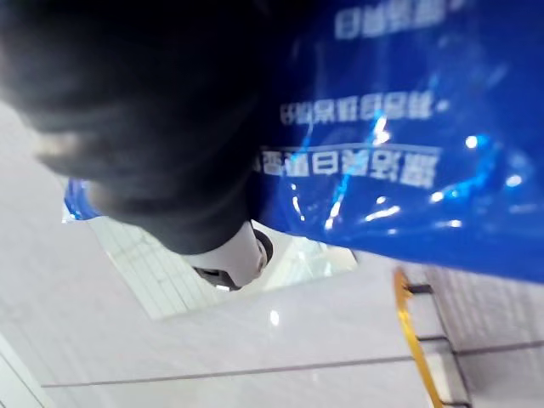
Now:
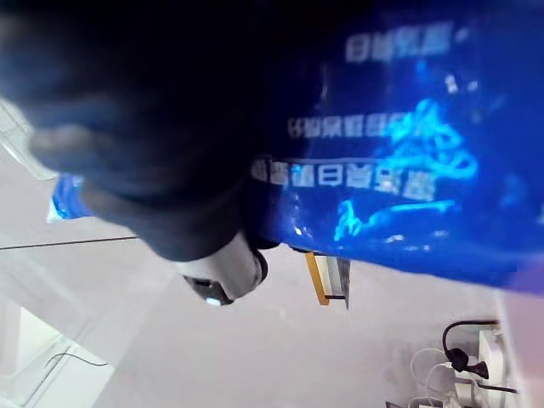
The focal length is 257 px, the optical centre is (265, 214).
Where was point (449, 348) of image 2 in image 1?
out of view
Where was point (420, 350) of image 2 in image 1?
out of view
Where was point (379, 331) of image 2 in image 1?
out of view
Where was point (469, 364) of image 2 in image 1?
out of view
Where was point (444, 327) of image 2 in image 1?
out of view
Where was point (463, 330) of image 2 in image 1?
out of view
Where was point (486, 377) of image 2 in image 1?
out of view
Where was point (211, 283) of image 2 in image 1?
on the gripper
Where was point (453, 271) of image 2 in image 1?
on the gripper
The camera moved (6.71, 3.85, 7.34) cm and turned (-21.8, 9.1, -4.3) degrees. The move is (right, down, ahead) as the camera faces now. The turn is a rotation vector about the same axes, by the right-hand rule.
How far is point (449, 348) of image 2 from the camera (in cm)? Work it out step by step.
Match in image 1: out of view, so can't triangulate
Depth by eye ~ 64.1 cm
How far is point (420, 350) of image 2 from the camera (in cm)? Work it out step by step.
Match in image 1: out of view, so can't triangulate
Depth by eye ~ 69.4 cm
